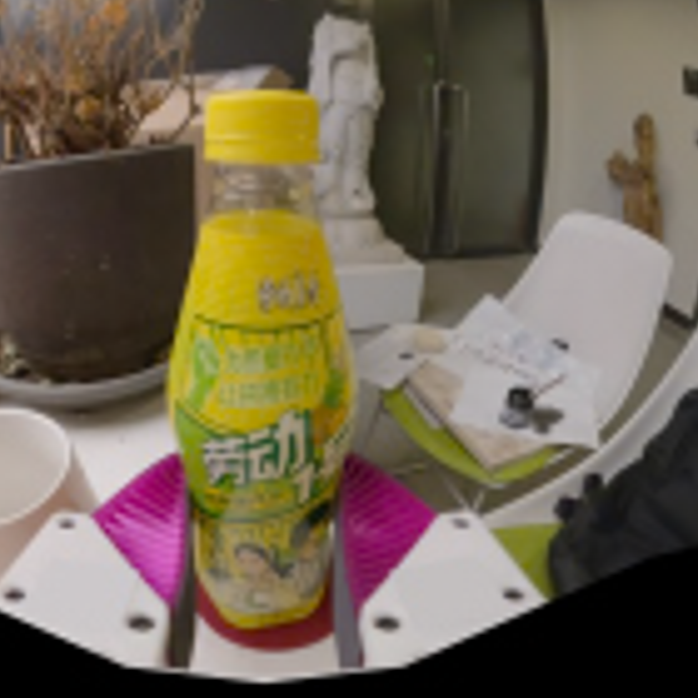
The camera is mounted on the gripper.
Input: Which one is more in the foreground, pixel [361, 57] or pixel [451, 311]?
Output: Pixel [361, 57]
Input: Which one is more in the foreground, pixel [376, 191] or pixel [545, 206]?
Output: Pixel [376, 191]
Input: Which one is more in the foreground, pixel [426, 37] or pixel [356, 261]?
Output: Pixel [356, 261]
